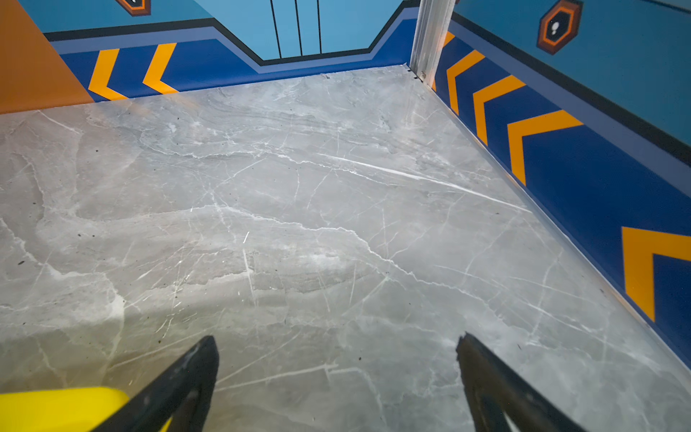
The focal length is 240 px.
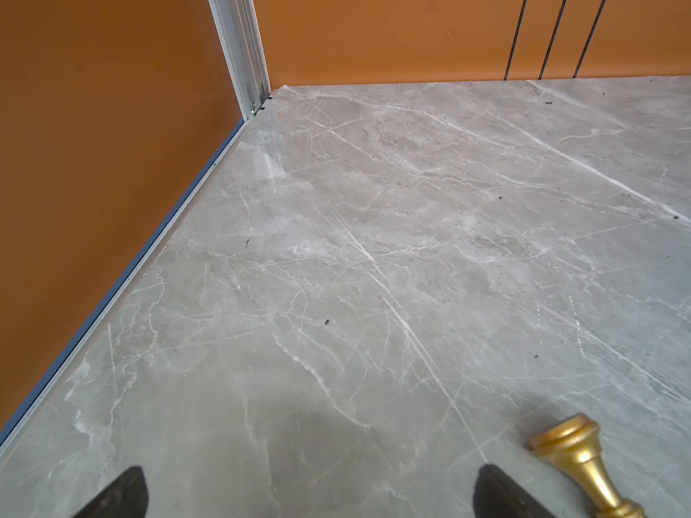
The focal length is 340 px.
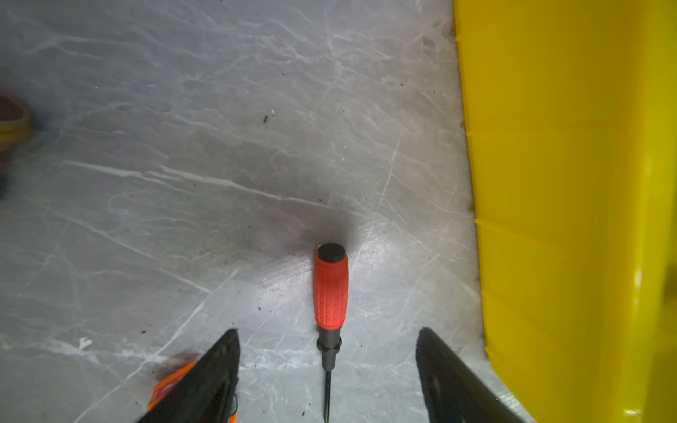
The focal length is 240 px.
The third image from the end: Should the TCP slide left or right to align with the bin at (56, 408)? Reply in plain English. The bin at (56, 408) is positioned to the gripper's left.
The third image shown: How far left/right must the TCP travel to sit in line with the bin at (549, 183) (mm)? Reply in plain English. The horizontal offset in the image from the tool tip to the bin at (549, 183) is 89 millimetres to the right.
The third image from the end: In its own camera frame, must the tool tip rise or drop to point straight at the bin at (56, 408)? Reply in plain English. As shown by the wrist cam, the gripper reaches the bin at (56, 408) in aim by moving down.
